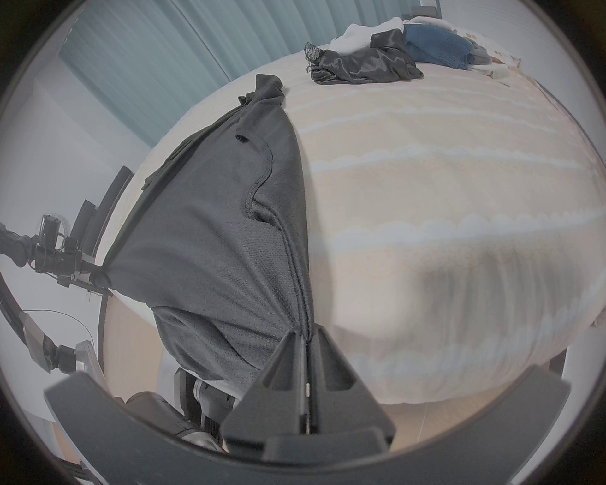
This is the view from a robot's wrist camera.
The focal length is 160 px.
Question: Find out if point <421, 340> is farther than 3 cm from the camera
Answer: yes

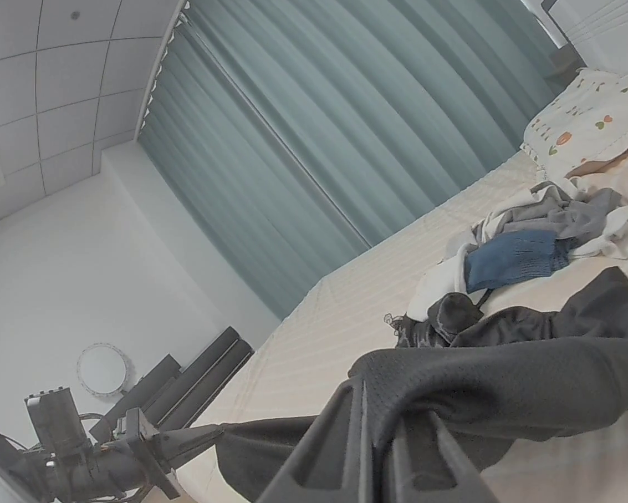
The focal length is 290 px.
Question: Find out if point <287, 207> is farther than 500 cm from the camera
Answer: no

